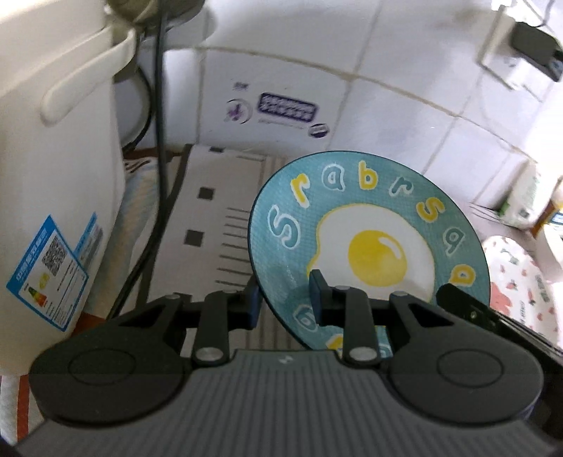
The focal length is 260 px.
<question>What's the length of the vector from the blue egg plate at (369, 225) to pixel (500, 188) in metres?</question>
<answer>0.368</answer>
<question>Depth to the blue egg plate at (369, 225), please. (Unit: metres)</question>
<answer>0.204</answer>
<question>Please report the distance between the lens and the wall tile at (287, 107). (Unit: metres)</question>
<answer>0.269</answer>
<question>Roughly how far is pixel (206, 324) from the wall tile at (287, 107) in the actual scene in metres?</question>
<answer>0.252</answer>
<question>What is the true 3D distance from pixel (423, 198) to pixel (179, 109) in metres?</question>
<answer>0.271</answer>
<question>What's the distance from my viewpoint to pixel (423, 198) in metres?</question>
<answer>0.213</answer>
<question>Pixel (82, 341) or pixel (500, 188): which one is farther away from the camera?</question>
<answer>pixel (500, 188)</answer>
